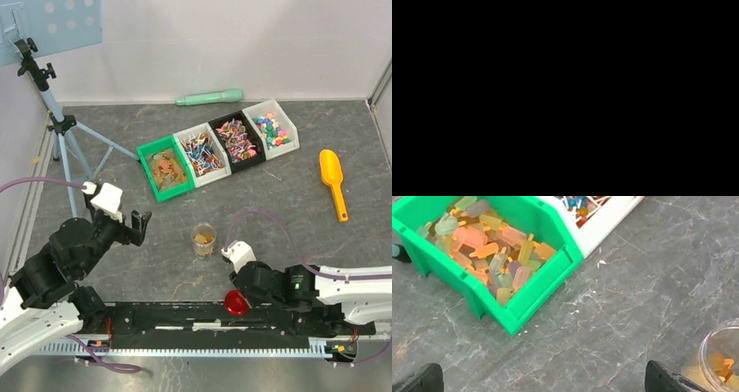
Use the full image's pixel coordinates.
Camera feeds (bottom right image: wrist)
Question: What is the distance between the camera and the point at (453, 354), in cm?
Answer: 41.3 centimetres

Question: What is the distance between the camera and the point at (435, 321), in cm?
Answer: 43.3 centimetres

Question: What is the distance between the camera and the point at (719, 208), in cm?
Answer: 51.8 centimetres

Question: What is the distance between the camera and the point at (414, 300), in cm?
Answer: 44.6 centimetres

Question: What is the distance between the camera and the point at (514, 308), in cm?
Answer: 39.4 centimetres

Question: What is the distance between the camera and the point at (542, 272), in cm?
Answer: 41.1 centimetres

